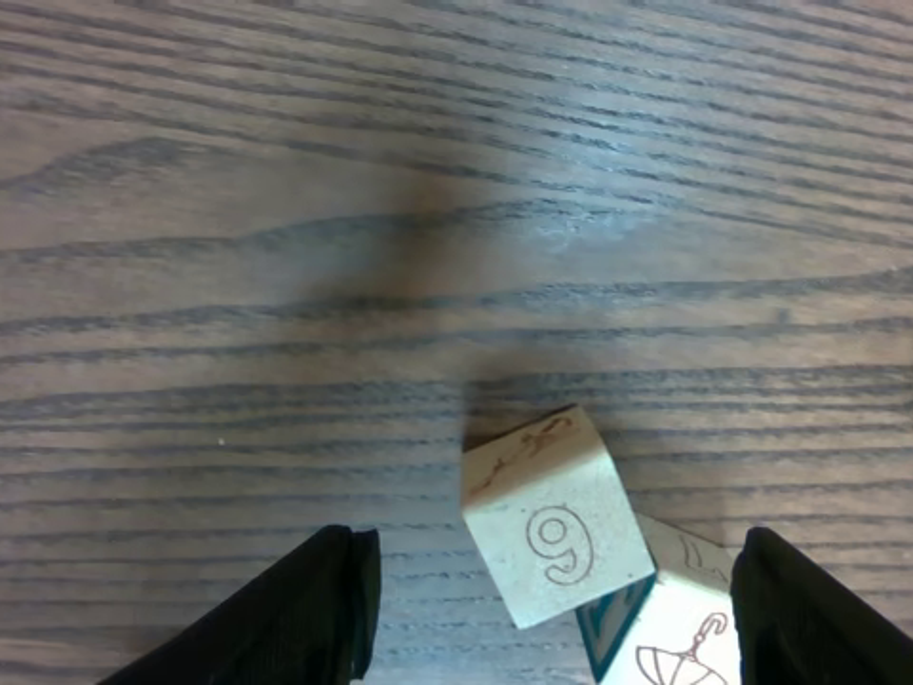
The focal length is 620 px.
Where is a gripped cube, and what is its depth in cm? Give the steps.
Location: (546, 512)
Edges: (480, 548), (623, 485)
Apparent size = sqrt((623 - 480)^2 + (548 - 485)^2) = 156 px
True size ≈ 3.0 cm
Depth = focal length * true size / apparent size = 620 * 3.0 / 156 = 11.9 cm
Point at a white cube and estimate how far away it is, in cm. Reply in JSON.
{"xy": [660, 640], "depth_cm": 12.6}
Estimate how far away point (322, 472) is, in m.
0.14
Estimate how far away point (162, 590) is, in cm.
14.4
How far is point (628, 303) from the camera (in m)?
0.14
